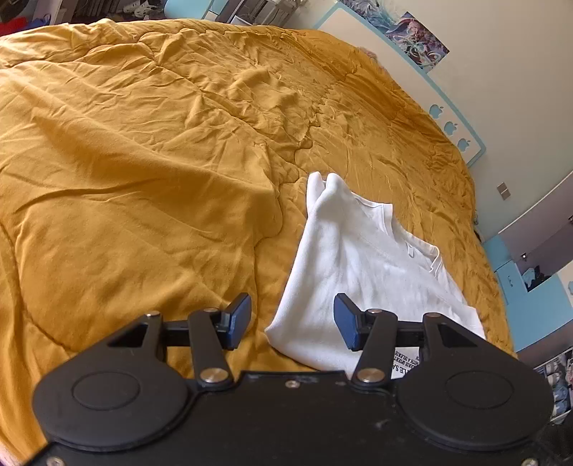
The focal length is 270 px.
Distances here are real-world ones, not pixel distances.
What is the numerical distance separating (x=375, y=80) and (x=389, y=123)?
272mm

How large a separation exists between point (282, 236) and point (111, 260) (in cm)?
17.4

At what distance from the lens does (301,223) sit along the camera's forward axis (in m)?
0.299

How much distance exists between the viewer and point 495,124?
1.471 metres

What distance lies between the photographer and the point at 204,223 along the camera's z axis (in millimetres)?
193

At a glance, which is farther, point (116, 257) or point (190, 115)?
point (190, 115)

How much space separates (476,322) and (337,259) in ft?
1.430

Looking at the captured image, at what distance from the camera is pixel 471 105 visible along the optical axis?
1478 millimetres

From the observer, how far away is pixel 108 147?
148 millimetres

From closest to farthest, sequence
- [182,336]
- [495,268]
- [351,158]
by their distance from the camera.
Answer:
[182,336]
[351,158]
[495,268]

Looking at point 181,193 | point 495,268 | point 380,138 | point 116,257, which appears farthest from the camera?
point 495,268

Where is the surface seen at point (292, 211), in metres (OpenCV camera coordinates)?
(-0.002, -0.024, 0.304)

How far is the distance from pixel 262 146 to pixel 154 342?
0.294 meters

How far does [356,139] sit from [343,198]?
34.2 centimetres

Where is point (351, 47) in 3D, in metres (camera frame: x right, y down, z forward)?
(0.341, -1.085, 1.259)

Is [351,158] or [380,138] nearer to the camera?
[351,158]

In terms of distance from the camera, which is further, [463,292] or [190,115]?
[463,292]

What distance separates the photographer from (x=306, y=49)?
106.6cm

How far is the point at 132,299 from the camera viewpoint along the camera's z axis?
0.362ft

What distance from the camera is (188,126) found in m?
0.260

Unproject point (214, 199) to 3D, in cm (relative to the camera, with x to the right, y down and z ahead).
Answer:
(-6.4, -2.7, 20.9)

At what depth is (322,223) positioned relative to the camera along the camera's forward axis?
294 mm

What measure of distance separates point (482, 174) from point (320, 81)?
66.12 inches
